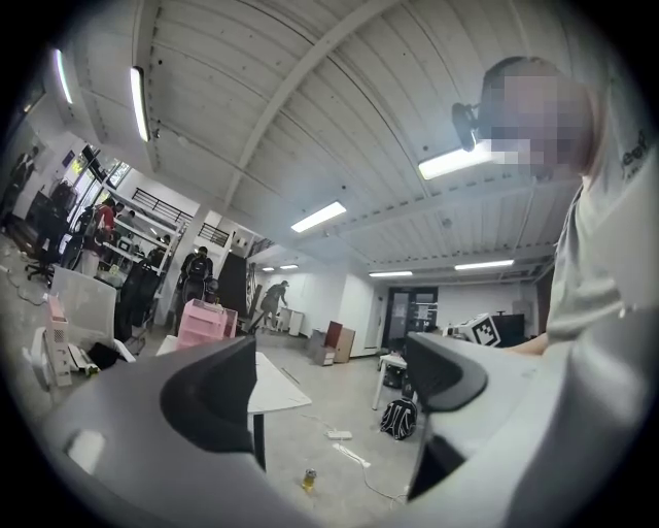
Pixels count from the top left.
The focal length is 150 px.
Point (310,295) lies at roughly 15.9ft from the camera.
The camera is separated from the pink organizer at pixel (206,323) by 2.1ft.
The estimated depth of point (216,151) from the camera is 5.7ft.
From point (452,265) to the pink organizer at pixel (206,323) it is 13.4ft.
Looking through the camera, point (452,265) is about 9.8ft away.
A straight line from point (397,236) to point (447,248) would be 3.7ft long.
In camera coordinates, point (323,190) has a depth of 7.4ft.
